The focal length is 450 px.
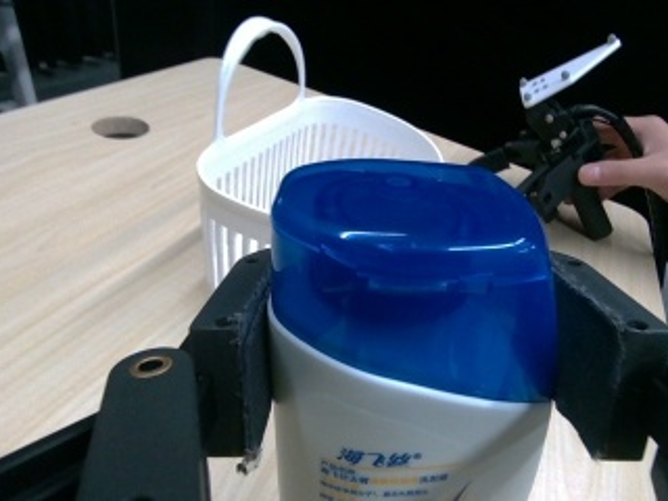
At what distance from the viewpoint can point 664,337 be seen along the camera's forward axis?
0.07m

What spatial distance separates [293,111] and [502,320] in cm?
25.8

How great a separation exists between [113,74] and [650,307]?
2261 mm

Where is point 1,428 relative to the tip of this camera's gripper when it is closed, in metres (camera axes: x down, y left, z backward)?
(0.074, 0.169, -0.104)

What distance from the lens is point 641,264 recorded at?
1.348 ft

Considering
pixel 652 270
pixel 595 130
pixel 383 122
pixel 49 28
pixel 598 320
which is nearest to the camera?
pixel 598 320

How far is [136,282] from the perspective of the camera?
29.6 cm

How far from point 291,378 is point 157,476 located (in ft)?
0.11

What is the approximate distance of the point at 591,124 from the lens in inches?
14.54

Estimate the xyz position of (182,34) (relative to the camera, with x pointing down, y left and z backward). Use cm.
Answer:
(-67.7, 47.1, -145.2)

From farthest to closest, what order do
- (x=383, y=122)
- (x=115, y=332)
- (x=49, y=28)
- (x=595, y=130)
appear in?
1. (x=49, y=28)
2. (x=595, y=130)
3. (x=383, y=122)
4. (x=115, y=332)

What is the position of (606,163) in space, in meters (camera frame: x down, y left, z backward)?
(-0.072, -0.225, -0.357)

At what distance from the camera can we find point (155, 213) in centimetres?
35.3

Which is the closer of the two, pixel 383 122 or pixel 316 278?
pixel 316 278

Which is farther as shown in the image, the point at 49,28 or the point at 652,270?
the point at 49,28

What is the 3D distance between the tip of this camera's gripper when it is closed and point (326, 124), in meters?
0.23

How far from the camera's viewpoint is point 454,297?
69 mm

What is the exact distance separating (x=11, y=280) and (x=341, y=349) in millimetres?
284

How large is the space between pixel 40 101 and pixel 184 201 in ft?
5.89

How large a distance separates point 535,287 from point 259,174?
23.7 centimetres

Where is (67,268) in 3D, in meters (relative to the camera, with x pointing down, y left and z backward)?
(0.011, 0.167, -0.297)

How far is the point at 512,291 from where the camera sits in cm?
7.1

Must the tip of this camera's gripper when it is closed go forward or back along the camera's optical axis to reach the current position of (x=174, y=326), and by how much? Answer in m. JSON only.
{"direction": "forward", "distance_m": 0.163}

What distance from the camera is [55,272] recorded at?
0.960ft

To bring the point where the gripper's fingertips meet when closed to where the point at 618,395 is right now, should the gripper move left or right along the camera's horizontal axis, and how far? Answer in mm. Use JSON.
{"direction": "right", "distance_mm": 27}

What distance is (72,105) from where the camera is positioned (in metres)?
0.46

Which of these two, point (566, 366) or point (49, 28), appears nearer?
point (566, 366)
